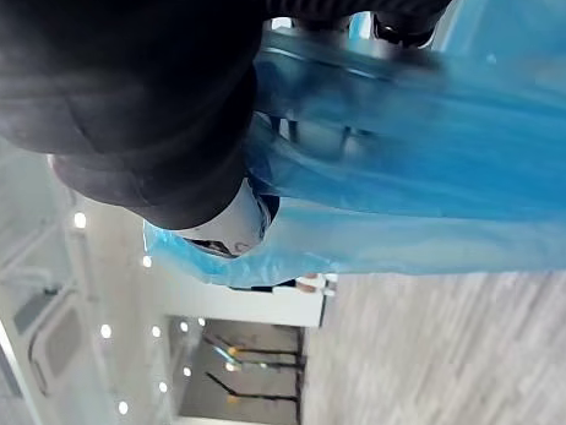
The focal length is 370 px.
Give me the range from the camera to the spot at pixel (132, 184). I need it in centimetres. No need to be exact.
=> around 7 cm
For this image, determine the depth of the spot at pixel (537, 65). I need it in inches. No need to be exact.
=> around 6 in
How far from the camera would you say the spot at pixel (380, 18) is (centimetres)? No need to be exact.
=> around 7 cm
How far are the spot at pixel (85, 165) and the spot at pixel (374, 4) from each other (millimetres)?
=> around 58 mm
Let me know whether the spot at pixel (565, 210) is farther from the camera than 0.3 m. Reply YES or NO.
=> NO
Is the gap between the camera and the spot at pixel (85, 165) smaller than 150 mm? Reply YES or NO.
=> YES
